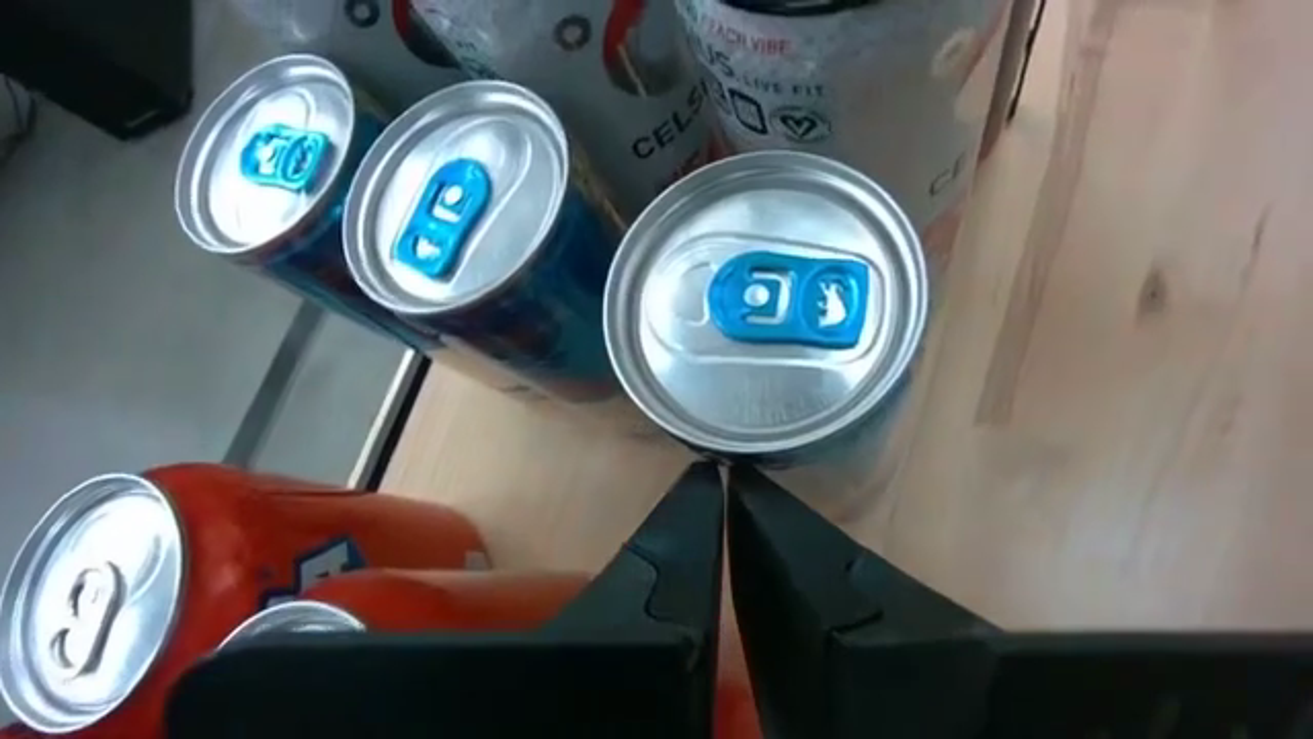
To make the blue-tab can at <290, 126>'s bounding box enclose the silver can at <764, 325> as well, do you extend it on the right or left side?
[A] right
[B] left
[A]
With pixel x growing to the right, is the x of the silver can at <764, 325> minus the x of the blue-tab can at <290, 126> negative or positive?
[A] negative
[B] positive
[B]
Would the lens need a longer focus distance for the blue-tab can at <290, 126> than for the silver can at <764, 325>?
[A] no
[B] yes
[B]
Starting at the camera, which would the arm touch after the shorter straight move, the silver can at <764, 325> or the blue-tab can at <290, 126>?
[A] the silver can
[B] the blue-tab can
[A]
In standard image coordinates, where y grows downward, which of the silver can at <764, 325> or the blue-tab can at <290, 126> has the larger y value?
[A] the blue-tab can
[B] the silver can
[B]
